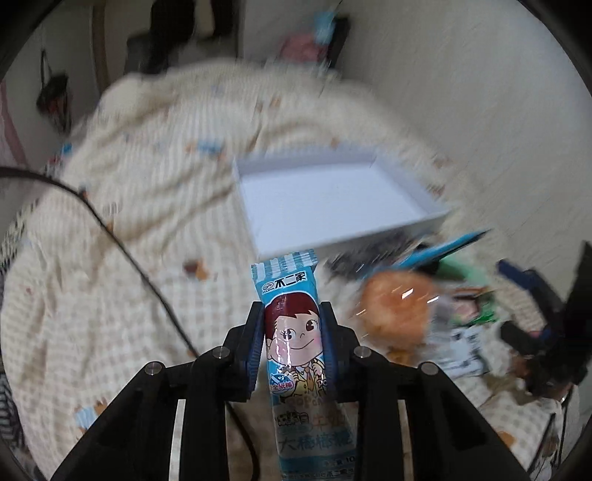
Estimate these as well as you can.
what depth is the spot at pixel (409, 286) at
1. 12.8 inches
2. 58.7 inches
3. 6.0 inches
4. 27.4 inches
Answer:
3. 6.0 inches
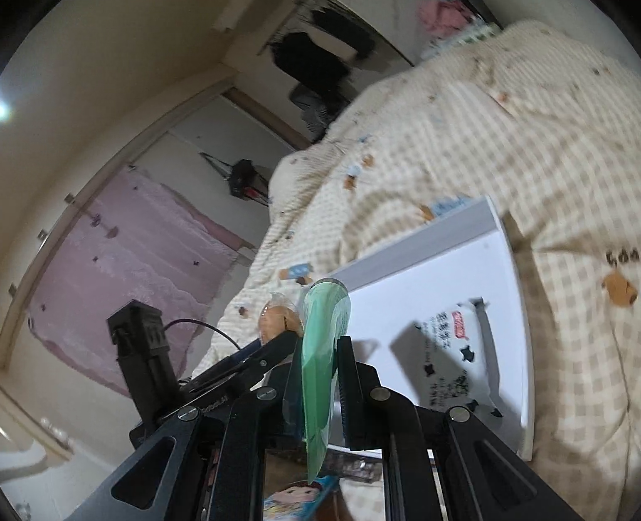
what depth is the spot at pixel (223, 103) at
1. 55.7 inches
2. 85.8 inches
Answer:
2. 85.8 inches
